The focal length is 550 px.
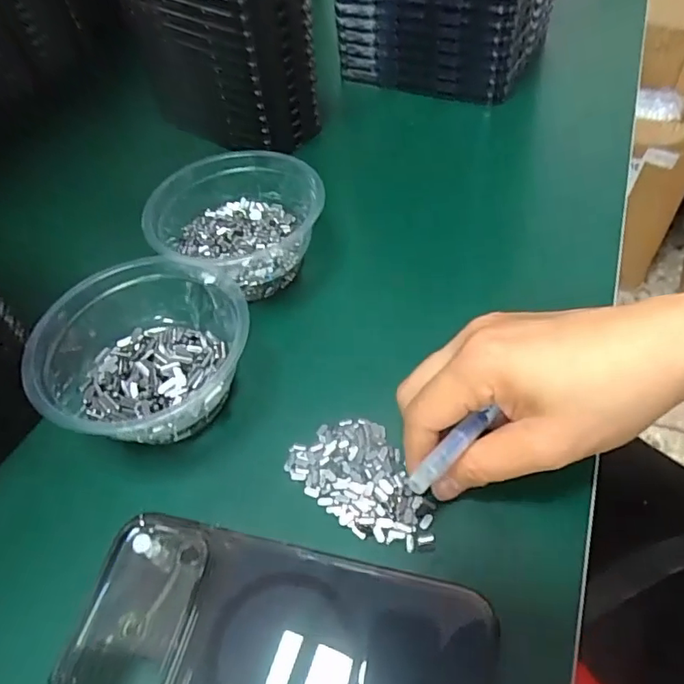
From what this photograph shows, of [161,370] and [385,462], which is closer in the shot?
[385,462]

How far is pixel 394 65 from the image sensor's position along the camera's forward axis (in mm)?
502

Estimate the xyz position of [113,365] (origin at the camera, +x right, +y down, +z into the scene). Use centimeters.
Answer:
(-13.1, 1.4, 31.4)

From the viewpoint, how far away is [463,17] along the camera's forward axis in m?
0.445

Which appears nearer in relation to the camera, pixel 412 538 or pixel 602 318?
pixel 602 318

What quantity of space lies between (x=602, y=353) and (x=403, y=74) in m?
0.388

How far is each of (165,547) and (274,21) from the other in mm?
349

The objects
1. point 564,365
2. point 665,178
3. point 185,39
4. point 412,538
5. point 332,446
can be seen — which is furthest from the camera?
point 665,178

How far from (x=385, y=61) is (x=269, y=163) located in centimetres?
20.7

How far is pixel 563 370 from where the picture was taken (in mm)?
214

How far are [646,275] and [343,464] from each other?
4.381 feet

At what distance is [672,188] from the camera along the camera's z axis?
113.2 centimetres

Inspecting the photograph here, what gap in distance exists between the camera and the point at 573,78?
0.774 meters

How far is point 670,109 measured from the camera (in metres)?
1.214

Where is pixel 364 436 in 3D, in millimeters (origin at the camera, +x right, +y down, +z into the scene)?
(12, 50, 287)

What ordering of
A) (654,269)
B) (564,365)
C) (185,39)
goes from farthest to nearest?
1. (654,269)
2. (185,39)
3. (564,365)

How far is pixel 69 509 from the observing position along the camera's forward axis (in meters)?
0.270

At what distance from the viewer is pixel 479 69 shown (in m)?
0.472

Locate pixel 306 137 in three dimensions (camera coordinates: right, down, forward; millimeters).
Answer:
(-31, -177, 474)

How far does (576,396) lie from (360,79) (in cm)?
42.2

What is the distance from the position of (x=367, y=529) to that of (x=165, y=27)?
0.404m

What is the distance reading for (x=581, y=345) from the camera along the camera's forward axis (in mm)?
218

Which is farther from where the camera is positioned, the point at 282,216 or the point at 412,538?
the point at 282,216
